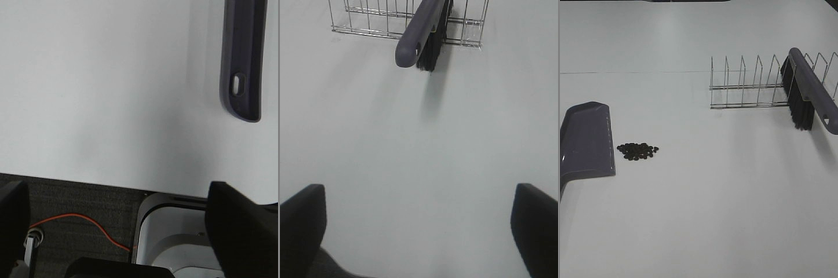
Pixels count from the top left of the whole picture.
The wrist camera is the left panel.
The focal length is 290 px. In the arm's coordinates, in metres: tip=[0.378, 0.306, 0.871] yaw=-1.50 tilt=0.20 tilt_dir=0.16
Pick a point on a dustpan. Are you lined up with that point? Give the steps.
Dustpan: pixel (242, 58)
Spot straight below the gripper: (119, 130)
Gap right in the image: about 0.111 m
Gap up in the image: about 0.072 m
Image right, in the arm's axes = (cos(yaw), sin(yaw)) = (cos(-1.50), sin(-1.50)) = (0.071, -0.997)
Image up, in the arm's axes = (-sin(yaw), cos(yaw)) = (0.997, 0.071)
Move = gap right * image right + gap up * image up = 0.111 * (0.071, -0.997) + 0.072 * (0.997, 0.071) = (0.080, -0.106) m
Target = tip + move = (0.378, 0.306) + (0.080, -0.106) = (0.458, 0.200) m
Distance to move = sqrt(0.080^2 + (-0.106)^2) = 0.133 m
Lined up (within 0.02 m)? 0.133 >= 0.02, so no
